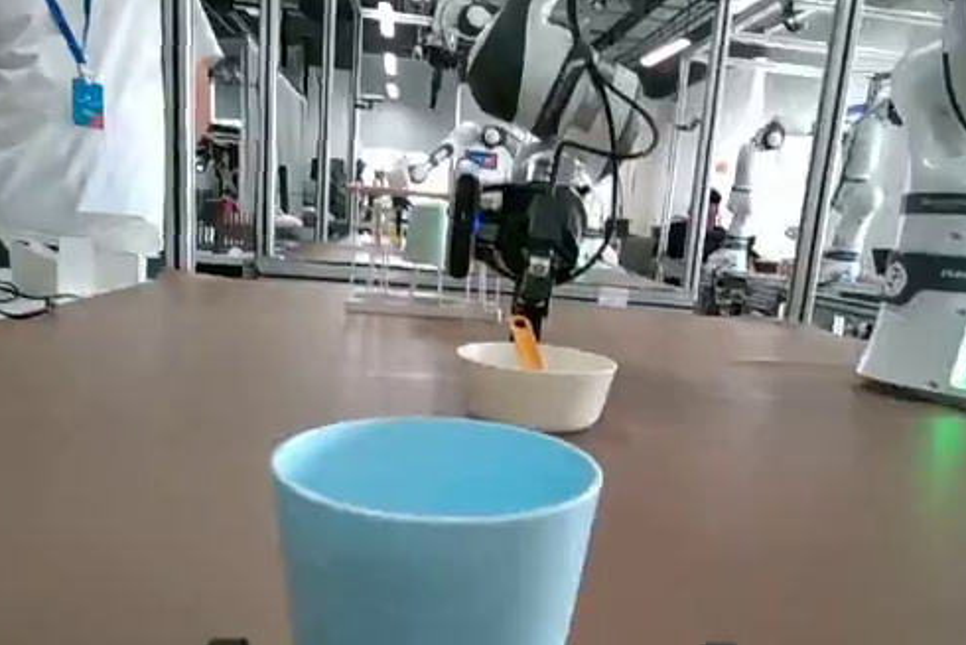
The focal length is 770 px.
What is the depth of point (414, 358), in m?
0.78
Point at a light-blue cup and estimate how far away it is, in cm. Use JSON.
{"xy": [434, 535], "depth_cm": 14.8}
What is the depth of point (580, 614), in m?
0.29
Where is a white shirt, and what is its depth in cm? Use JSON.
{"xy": [40, 176], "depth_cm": 149.1}
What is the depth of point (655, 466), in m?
0.48
